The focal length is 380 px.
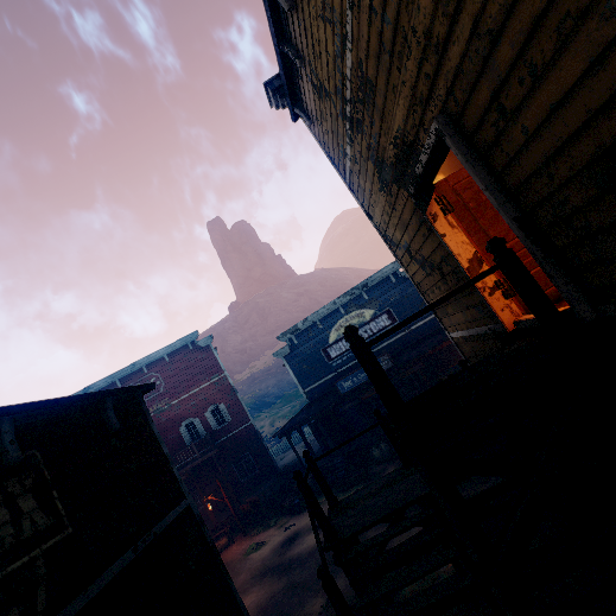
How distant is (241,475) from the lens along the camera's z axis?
2646 centimetres

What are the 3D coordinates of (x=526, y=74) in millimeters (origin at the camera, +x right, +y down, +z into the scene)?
(1474, -1584, 2684)

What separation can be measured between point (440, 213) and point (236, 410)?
24862 millimetres

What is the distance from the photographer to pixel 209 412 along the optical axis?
26982 millimetres

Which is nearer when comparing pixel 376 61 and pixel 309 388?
pixel 376 61

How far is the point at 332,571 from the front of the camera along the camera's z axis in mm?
12413

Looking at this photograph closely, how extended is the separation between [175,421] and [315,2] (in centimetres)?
2642

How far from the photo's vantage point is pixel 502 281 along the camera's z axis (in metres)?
5.13

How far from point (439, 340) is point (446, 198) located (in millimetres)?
16508

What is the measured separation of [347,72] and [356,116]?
75 centimetres

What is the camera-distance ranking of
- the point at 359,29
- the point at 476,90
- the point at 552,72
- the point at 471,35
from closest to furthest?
the point at 552,72 → the point at 471,35 → the point at 476,90 → the point at 359,29

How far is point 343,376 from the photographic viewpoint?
21.8m

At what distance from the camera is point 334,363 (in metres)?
24.0

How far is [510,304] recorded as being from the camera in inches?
201

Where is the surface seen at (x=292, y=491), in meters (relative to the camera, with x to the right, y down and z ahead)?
(-0.92, 10.44, 21.43)

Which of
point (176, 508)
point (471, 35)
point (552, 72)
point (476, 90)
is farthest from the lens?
point (176, 508)

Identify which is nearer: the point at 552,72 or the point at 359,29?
the point at 552,72

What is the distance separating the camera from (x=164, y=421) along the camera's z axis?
26270 mm

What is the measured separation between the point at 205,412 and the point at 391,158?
25052mm

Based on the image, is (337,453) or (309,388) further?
(309,388)

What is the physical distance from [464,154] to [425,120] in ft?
2.55

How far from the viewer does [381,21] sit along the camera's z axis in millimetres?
3854

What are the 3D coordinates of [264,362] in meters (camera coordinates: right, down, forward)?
(-8.81, 10.86, 74.24)
